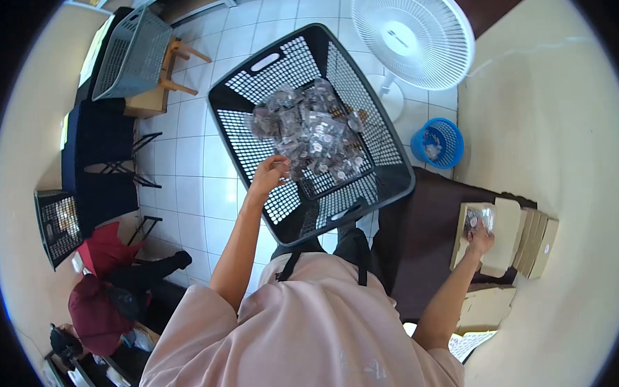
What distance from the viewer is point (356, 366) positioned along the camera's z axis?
0.537 feet

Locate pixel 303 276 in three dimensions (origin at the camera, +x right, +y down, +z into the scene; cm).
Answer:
(-1.3, 18.5, 45.0)

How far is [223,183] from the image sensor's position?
154.7cm

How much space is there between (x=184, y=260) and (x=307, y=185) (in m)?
1.491

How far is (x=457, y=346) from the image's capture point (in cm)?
50.9

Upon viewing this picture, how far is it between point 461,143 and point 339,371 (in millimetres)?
1168

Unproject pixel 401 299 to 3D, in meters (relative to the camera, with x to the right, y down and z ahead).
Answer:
(0.278, 0.319, 0.546)

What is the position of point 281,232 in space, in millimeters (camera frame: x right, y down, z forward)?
(-84, 116, 624)

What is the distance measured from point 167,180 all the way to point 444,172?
7.069 feet

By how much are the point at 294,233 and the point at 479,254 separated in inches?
21.15

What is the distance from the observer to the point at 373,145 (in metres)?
0.733

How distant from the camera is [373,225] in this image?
1307 mm

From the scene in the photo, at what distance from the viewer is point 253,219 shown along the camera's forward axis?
42.3cm

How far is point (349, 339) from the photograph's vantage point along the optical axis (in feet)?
0.691

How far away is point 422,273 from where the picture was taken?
534 mm

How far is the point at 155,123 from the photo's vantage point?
152.6 cm

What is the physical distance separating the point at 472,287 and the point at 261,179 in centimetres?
71.4

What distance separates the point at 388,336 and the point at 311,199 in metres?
0.671
